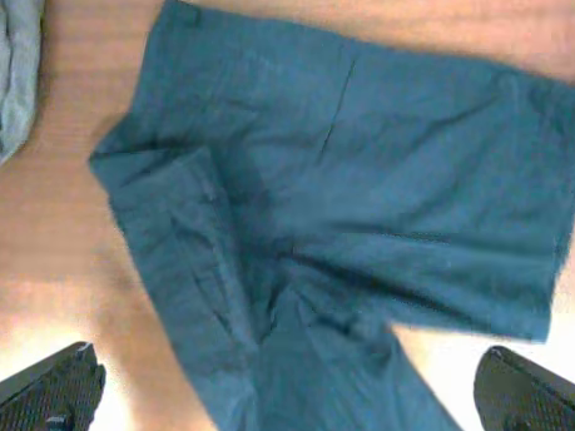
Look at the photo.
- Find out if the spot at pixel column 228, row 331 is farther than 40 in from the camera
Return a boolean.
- False
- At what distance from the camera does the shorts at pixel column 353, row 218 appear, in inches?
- 17.6 in.
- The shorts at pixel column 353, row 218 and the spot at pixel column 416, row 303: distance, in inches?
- 4.4 in.
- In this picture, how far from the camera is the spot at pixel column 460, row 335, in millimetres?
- 416 mm.
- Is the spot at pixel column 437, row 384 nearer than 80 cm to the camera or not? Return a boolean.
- True
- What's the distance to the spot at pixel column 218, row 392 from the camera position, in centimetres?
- 41.6 cm.
